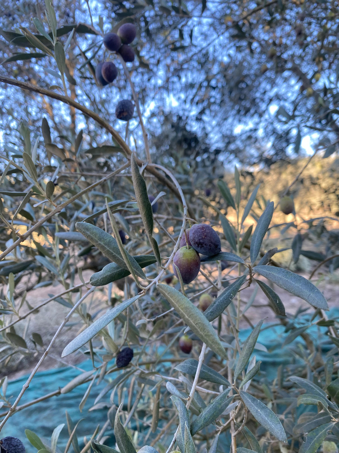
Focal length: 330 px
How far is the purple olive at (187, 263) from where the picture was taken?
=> I'd say 7.2 inches.
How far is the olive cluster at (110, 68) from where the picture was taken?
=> I'd say 12.0 inches.
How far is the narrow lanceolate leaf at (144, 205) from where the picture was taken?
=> I'd say 6.5 inches.
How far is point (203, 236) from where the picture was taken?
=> I'd say 7.4 inches.
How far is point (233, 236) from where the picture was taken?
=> I'd say 10.6 inches.
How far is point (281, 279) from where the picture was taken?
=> I'd say 6.6 inches.
